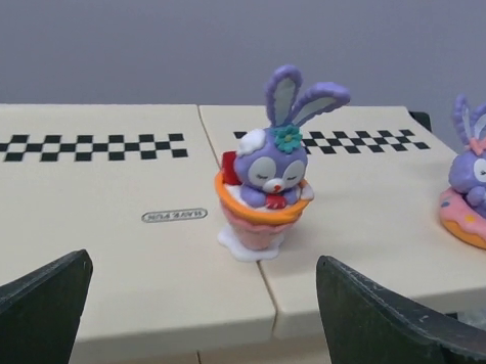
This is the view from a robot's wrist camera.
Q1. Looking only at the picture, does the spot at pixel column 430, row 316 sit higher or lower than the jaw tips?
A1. Lower.

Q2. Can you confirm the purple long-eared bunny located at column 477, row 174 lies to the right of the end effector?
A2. Yes.

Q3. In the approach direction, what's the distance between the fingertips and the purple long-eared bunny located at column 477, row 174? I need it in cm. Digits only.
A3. 10.6

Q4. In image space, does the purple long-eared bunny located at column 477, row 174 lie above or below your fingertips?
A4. Above.

